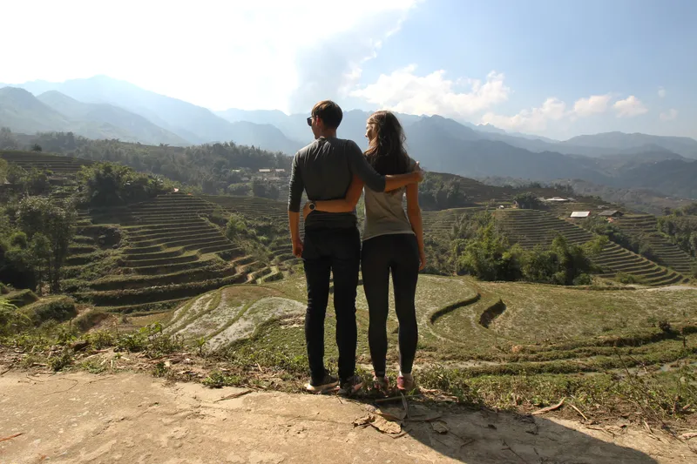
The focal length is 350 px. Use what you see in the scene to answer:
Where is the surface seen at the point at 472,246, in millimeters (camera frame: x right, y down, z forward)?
(10418, 1243, 29609)

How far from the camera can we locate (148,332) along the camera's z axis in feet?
14.5

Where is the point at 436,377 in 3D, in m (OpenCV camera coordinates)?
(0.84, 1.38, 3.35)

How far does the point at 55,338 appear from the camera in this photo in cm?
488

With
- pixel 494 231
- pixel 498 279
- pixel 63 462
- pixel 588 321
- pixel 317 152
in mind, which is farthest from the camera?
pixel 494 231

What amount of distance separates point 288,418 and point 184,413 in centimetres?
77

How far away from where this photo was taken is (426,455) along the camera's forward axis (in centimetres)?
204

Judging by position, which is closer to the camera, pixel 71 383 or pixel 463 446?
pixel 463 446

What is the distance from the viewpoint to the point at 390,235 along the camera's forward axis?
9.44 feet

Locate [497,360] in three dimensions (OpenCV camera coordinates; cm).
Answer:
(411, 355, 971)

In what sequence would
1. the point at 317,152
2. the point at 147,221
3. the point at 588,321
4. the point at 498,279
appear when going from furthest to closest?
1. the point at 147,221
2. the point at 498,279
3. the point at 588,321
4. the point at 317,152

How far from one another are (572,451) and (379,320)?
1.52 metres

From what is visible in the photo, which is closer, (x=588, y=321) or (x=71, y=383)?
(x=71, y=383)

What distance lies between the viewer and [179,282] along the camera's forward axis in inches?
1222

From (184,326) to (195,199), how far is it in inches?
1648

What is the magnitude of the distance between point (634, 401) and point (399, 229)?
218 centimetres

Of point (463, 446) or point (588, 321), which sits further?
point (588, 321)

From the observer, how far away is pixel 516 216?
63.6 m

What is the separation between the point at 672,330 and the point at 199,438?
15591 millimetres

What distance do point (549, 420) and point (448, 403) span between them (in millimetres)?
704

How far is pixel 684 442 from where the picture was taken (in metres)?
2.12

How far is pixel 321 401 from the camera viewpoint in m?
2.70

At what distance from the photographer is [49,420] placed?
240 centimetres
